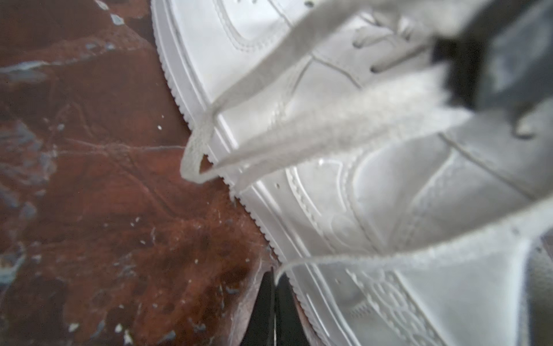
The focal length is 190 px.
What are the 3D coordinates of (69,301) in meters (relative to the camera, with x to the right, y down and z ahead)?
(-0.085, 0.050, 0.080)

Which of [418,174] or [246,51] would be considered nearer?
[418,174]

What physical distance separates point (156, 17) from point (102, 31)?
0.102ft

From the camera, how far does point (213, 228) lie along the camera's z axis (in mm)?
108

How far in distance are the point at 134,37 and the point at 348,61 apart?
121mm

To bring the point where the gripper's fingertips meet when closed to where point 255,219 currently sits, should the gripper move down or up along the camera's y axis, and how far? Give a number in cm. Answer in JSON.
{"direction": "up", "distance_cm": 2.5}

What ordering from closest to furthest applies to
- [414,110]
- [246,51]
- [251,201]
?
[414,110], [246,51], [251,201]

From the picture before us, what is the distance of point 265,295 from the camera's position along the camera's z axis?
0.076 meters

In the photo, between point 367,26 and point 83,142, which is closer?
point 367,26

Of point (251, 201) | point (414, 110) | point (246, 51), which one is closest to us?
point (414, 110)

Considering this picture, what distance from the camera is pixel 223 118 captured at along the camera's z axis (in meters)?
0.087

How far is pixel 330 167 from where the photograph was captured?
0.215 ft

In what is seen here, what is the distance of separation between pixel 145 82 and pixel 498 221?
0.150m

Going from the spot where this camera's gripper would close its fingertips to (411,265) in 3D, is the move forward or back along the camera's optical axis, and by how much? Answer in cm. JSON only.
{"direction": "back", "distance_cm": 4.0}

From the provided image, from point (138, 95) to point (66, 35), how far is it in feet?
0.132

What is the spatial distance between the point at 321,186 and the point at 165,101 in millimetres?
99

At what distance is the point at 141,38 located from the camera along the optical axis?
4.43 inches

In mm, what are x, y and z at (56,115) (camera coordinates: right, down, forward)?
(-101, -24, 90)

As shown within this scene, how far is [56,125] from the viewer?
0.292 ft

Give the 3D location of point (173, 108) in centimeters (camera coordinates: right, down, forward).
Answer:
(-5.9, -3.4, 11.2)

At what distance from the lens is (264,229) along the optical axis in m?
0.111

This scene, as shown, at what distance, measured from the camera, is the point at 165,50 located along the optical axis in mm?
101

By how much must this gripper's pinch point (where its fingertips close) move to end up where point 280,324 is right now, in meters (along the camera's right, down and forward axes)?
(0.002, -0.005, -0.031)

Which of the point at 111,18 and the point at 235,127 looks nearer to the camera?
the point at 235,127

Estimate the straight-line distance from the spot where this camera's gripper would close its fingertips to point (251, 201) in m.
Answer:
0.039

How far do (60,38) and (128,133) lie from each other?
53 millimetres

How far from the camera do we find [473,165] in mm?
46
